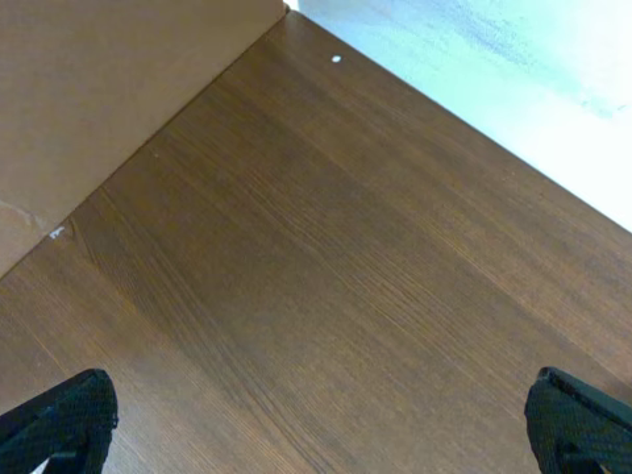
What planar nudge makes the fingers point straight at the brown cardboard sheet @ (x=48, y=80)? Answer: left 261 millimeters; up 31 millimeters
The brown cardboard sheet @ (x=48, y=80) — how far ahead of the fingertips along the approach axis? Answer: about 345 millimeters
